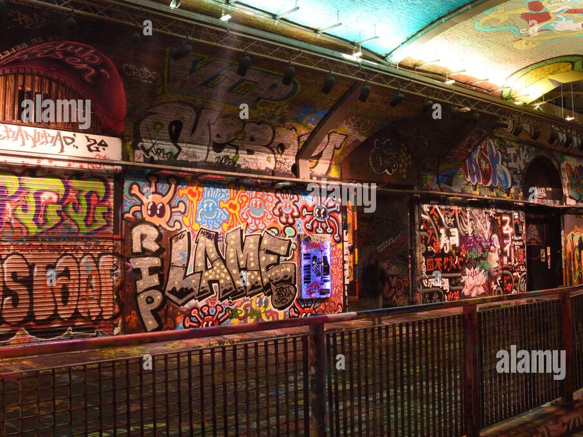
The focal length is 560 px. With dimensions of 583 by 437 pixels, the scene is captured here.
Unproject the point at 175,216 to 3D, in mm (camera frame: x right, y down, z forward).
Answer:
(-2411, -44, 11916)

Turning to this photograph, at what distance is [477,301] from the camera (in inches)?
173

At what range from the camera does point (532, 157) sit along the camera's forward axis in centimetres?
1974

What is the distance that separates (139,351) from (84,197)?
3.06 meters

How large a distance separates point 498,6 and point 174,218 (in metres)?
8.12

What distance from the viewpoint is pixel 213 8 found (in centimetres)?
1083

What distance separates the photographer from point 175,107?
11736mm

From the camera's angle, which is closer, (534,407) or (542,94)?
(534,407)

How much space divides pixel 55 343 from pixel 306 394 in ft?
4.81

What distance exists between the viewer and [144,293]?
37.3 feet

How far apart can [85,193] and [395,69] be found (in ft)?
23.6

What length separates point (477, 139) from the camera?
16390 mm

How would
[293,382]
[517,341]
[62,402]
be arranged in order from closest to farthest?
[293,382], [517,341], [62,402]

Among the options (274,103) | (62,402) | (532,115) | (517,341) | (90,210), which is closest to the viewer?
(517,341)

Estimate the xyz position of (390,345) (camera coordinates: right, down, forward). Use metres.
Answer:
(0.73, 0.93, 4.03)

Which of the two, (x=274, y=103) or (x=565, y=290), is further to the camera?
(x=274, y=103)

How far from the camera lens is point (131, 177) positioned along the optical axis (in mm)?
11357

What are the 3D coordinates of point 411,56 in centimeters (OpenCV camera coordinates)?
(300, -402, 1370)

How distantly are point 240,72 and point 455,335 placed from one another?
7334 mm

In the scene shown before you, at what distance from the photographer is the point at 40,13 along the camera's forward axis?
9.13 m

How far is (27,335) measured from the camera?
974 centimetres

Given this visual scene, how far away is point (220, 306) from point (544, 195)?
14143 millimetres

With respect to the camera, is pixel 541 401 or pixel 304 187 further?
pixel 304 187
